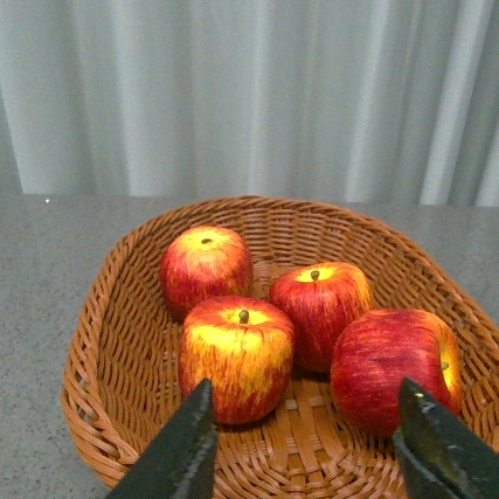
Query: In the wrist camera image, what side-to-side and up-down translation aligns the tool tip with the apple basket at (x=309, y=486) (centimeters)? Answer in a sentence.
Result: To point right at the apple basket at (x=309, y=486), I need to shift 1.9 cm right and 14.0 cm down.
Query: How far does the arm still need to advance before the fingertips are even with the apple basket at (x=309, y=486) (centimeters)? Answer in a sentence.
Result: Along where the gripper points, the separation between its tips and the apple basket at (x=309, y=486) is 7.9 cm.
